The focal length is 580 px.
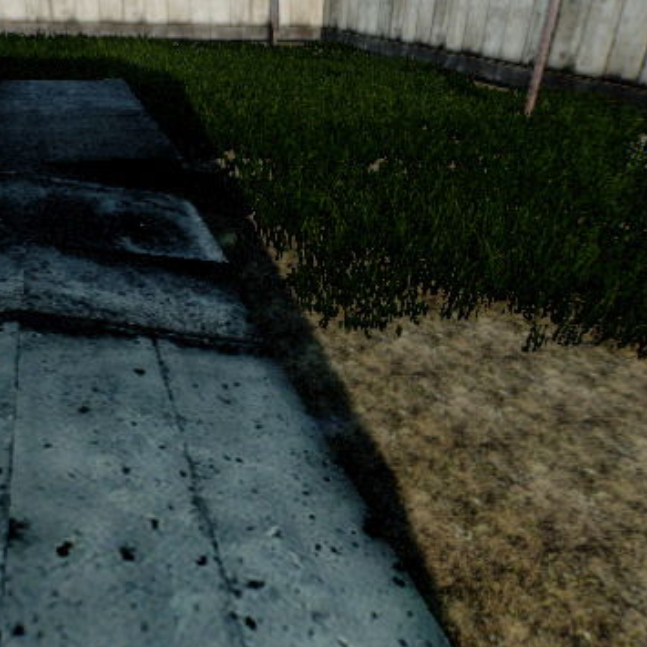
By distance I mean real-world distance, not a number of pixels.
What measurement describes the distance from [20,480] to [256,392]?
2.07 m

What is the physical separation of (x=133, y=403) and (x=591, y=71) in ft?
64.2

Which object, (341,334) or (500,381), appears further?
(341,334)

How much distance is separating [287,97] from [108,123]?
7.00m

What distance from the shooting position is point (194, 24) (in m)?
32.6

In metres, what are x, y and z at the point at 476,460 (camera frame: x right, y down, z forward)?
(1.13, 1.02, 4.51)

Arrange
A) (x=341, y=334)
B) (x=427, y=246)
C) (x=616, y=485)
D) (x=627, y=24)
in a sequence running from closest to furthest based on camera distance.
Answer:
(x=616, y=485) < (x=341, y=334) < (x=427, y=246) < (x=627, y=24)

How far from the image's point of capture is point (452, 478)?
4.32 m

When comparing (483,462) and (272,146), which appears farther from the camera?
(272,146)

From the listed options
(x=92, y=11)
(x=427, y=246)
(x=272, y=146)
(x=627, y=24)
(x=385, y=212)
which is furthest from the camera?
(x=92, y=11)

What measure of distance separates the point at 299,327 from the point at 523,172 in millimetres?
6752

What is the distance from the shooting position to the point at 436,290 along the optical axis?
22.5 feet

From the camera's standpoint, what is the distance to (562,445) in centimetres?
476

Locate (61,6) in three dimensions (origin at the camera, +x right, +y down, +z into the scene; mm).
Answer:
(-13916, -16764, 29538)

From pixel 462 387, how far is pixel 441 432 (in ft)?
2.32

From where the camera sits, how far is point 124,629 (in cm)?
254

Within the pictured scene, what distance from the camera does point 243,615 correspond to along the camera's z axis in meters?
2.86

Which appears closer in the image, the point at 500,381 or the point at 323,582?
the point at 323,582

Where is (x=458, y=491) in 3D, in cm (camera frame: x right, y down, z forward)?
(93, 118, 421)

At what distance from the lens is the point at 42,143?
907cm

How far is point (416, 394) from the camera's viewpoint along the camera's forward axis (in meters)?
5.17

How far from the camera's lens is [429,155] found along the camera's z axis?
1112 cm

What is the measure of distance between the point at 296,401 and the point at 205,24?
33802 millimetres
